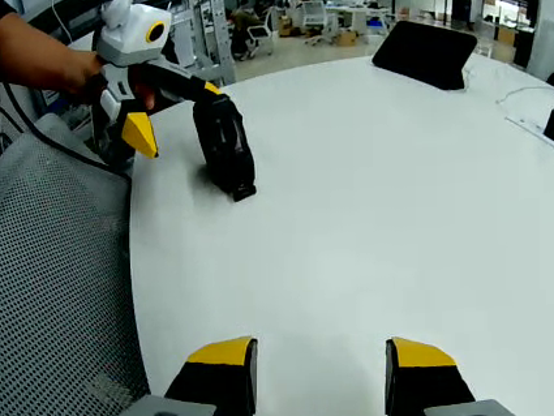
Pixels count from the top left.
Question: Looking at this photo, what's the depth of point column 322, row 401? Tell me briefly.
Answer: Relative to the camera, point column 322, row 401 sits at a depth of 13.2 cm.

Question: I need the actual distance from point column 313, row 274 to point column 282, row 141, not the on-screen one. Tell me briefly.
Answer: The distance from point column 313, row 274 to point column 282, row 141 is 19.8 cm.

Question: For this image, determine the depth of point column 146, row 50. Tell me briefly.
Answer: Seen from the camera, point column 146, row 50 lies at a depth of 23.4 cm.

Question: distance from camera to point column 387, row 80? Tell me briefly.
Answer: Point column 387, row 80 sits 47.0 cm from the camera.

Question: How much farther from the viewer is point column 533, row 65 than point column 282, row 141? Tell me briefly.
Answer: In this image, point column 533, row 65 is behind point column 282, row 141 by roughly 24.0 cm.

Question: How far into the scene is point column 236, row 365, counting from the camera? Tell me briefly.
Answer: Point column 236, row 365 has a depth from the camera of 8.3 cm.

